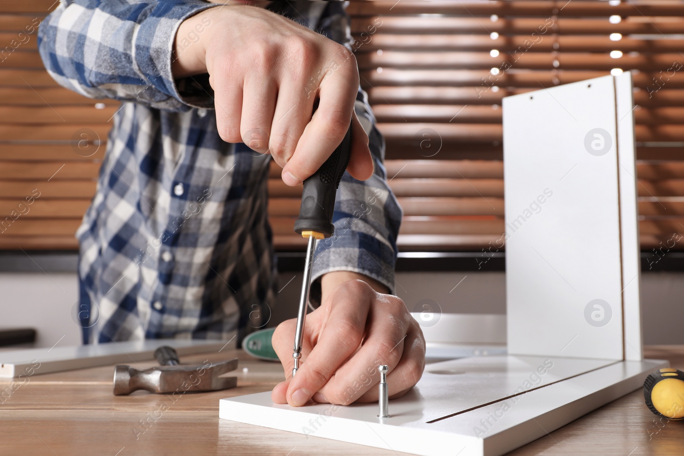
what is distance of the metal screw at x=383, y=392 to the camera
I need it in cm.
48.2
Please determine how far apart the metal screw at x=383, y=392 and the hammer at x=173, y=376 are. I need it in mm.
204
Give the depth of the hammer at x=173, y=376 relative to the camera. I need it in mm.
597
